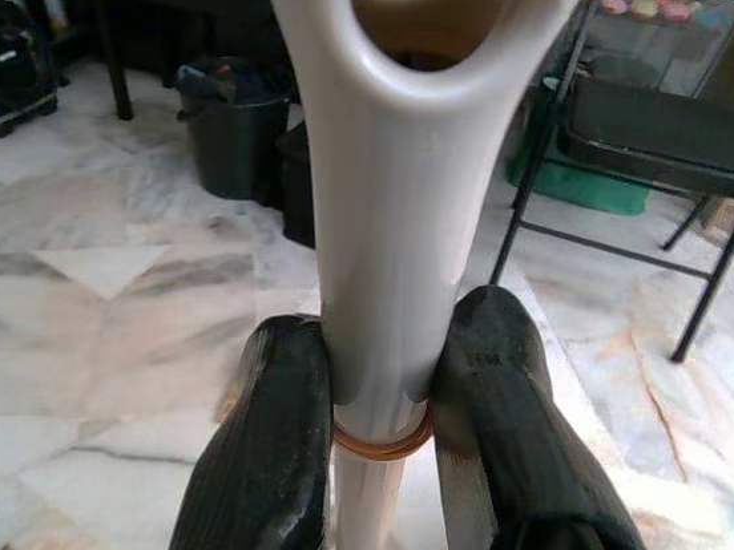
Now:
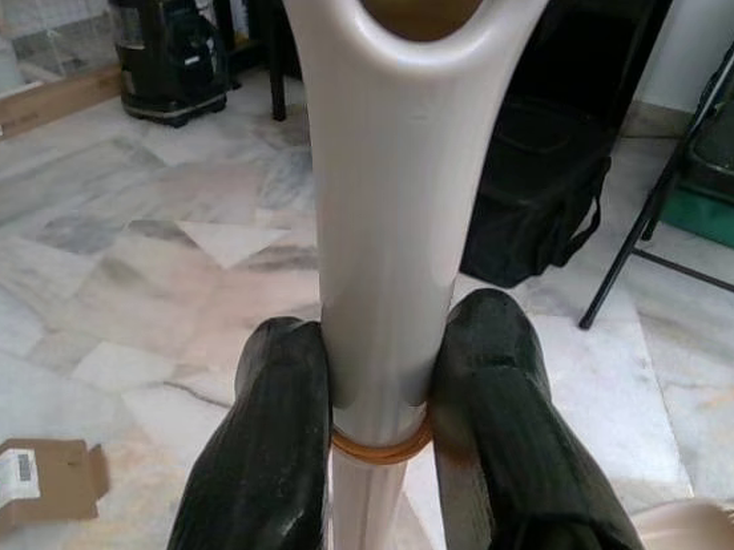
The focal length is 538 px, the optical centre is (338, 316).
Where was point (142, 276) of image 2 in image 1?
[7, 325]
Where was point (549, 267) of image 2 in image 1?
hidden
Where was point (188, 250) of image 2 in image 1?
[56, 284]
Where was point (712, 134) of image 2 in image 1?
[578, 111]
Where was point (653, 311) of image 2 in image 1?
[538, 275]
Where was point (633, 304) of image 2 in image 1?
[522, 272]
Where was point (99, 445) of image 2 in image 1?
[6, 546]
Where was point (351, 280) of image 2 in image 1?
moved
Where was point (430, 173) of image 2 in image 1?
moved
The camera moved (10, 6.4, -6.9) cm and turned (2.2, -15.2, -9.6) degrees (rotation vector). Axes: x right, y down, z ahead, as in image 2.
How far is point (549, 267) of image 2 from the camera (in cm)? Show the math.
Same point in image 1: hidden, so can't triangulate
Estimated depth ≈ 121.1 cm
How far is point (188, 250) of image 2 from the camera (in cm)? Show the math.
Same point in image 1: (56, 284)
Lens distortion: small
With the camera's turn undone = (56, 284) rotated by (-2.2, 15.2, 9.6) degrees = (226, 276)
Shift in x = 226 - 188 = 38 px
Pixels from centre = 226 - 338 = -112 px
Depth = (focal length · move right - pixels from centre · move ahead) / shift = (538 · 10 - (-112) · (-6.9)) / 38 = (5380 - 772.8) / 38 = 4607.2 / 38 = 121.2 cm
